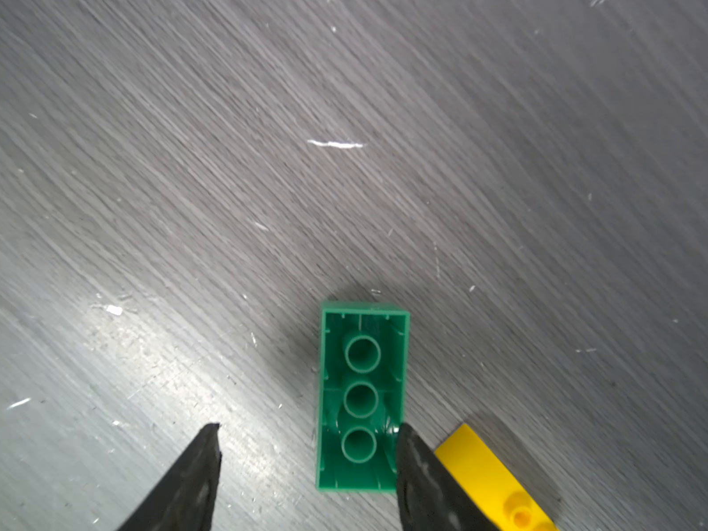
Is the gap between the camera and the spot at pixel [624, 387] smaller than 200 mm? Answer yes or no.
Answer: Yes
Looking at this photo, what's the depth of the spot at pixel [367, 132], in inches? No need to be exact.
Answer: 5
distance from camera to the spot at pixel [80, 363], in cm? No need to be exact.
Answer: 11
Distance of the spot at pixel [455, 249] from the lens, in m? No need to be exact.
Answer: 0.14
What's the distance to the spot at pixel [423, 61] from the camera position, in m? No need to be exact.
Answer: 0.13
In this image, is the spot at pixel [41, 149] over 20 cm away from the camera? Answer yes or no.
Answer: No
